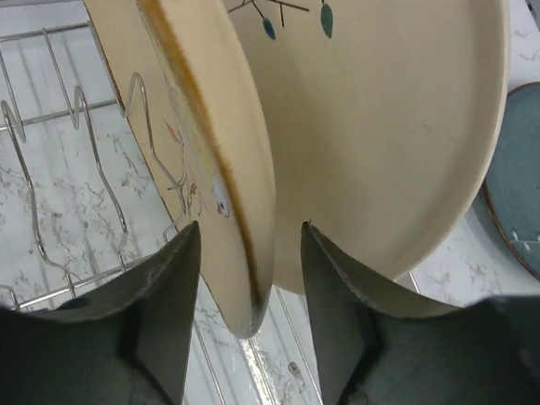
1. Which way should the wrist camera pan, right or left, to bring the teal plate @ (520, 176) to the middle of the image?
right
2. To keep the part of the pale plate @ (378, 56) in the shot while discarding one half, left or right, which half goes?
left
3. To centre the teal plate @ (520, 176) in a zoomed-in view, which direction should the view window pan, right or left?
right
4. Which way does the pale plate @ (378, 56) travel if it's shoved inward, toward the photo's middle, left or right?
left
